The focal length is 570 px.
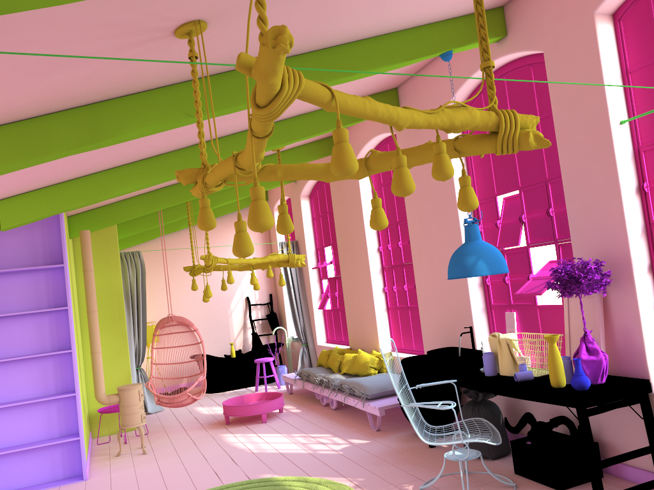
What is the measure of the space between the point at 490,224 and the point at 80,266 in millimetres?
5843

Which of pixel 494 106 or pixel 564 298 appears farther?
pixel 564 298

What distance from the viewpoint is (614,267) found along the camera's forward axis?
434 centimetres

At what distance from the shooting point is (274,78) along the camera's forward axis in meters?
1.77

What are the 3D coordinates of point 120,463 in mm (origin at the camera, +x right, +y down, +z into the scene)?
(-2411, 2476, 6608)

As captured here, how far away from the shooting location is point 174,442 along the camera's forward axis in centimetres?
731

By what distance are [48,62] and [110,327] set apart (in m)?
6.00

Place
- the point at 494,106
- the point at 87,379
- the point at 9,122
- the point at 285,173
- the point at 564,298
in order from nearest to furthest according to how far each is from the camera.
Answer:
the point at 494,106 → the point at 285,173 → the point at 9,122 → the point at 564,298 → the point at 87,379

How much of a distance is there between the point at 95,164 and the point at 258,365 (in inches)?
231

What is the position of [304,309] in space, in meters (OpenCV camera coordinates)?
(-0.43, 1.12, 10.84)

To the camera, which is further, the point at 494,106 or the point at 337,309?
the point at 337,309

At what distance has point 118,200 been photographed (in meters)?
7.62

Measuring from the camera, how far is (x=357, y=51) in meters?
4.60

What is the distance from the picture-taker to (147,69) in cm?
360

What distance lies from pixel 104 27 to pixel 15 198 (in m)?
3.19

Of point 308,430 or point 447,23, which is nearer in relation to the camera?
point 447,23

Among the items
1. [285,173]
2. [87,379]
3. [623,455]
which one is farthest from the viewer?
[87,379]

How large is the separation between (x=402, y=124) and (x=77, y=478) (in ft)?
18.8

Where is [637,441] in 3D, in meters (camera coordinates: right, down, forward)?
(2.35, 1.44, 4.28)

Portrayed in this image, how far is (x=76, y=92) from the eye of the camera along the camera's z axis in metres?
3.54

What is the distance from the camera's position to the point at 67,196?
556 centimetres

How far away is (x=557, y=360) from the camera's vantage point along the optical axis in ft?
13.7

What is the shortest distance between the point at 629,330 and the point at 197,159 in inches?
173
